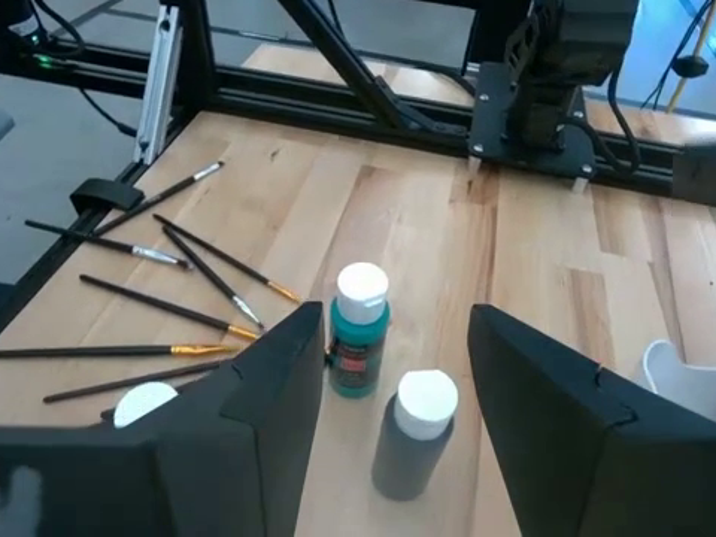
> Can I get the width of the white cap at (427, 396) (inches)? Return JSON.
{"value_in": 1.1}
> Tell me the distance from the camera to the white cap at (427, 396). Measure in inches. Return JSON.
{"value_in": 8.4}
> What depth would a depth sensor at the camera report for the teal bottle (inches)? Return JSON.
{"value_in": 9.9}
